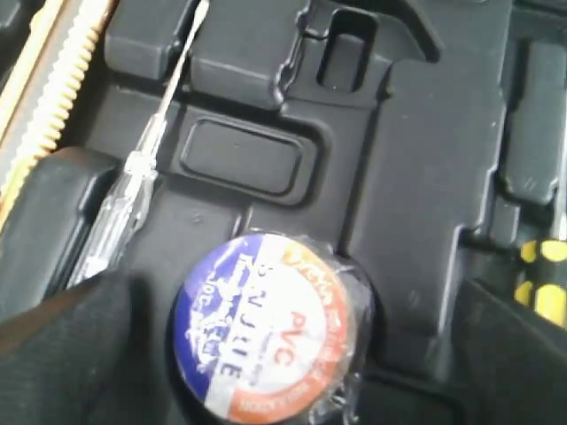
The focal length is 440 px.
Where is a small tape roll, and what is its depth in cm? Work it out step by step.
Pixel: (264, 332)
Edge pixels: (175, 357), (349, 299)
Size in pixels = sqrt((349 - 175)**2 + (357 - 299)**2) = 183 px
Real size ~ 4.9 cm
Depth = focal length * real size / size in pixels = 440 * 4.9 / 183 = 11.8 cm
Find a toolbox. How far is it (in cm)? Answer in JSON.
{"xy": [384, 130], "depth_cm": 14.5}
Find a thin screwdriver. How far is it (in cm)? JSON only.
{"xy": [122, 212], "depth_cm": 13.5}
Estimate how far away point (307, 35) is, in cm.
16.1
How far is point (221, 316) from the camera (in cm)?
11.9
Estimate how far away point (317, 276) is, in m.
0.122
